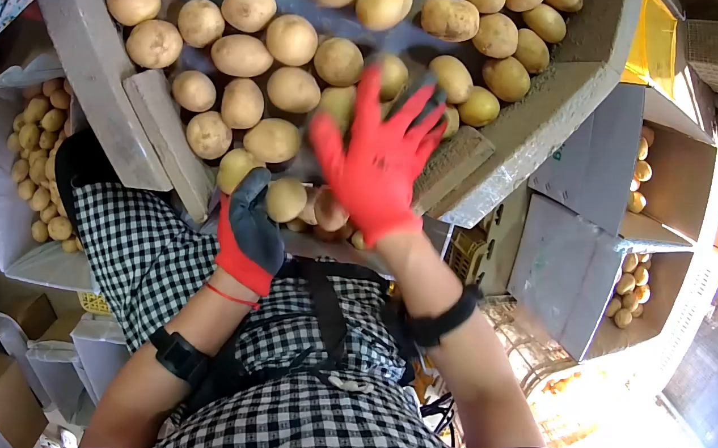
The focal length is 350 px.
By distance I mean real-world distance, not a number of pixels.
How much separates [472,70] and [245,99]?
10.13 inches

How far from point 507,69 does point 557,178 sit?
353 millimetres

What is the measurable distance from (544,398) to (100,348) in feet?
4.869

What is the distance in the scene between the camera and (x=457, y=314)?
31.9cm

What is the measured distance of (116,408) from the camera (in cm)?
22.8

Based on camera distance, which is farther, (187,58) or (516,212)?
(516,212)

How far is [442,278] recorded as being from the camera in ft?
1.069

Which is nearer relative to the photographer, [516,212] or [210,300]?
[210,300]

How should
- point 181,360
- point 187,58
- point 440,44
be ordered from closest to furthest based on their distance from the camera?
1. point 181,360
2. point 187,58
3. point 440,44

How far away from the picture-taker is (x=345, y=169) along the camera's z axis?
1.052 ft

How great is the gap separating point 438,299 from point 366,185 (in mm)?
127

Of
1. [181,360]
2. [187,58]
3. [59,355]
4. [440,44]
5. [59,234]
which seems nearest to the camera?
[181,360]

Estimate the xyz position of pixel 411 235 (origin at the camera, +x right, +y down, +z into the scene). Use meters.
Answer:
(0.049, 0.010, 0.320)

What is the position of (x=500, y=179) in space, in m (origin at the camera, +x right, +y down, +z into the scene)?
(0.148, -0.046, 0.338)

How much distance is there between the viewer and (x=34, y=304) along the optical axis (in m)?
1.046

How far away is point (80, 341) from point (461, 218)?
126.9 centimetres

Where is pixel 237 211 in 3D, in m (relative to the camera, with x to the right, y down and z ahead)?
(-0.121, -0.013, 0.332)

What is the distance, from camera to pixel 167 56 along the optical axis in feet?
0.918

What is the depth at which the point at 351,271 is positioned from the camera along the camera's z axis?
0.543m

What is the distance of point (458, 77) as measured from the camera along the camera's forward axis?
13.34 inches

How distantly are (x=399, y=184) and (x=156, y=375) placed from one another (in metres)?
0.301

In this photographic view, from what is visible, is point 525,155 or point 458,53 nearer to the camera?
point 525,155

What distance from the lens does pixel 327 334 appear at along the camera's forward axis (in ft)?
1.244
